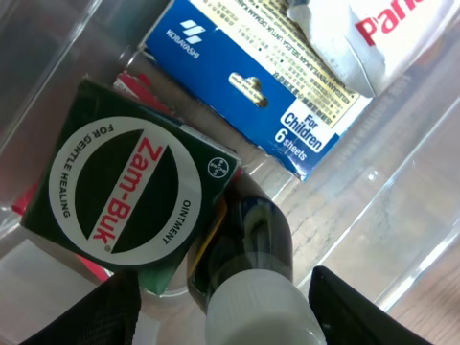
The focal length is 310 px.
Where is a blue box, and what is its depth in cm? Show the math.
Location: (242, 80)
Edges: (220, 114), (293, 25)
Apparent size = √((293 − 220)² + (114 − 25)²) = 115 px
True size ≈ 5.0 cm
Depth = focal length × true size ÷ apparent size = 310 × 5.0 ÷ 115 = 13.5 cm
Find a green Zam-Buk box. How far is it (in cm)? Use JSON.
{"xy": [128, 193], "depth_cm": 11.2}
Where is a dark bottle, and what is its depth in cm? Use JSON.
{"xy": [257, 230], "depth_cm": 10.2}
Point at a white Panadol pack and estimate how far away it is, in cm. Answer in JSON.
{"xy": [367, 39], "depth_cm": 12.5}
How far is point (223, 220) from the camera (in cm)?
11.2
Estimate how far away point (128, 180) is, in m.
0.111
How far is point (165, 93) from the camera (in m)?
0.164
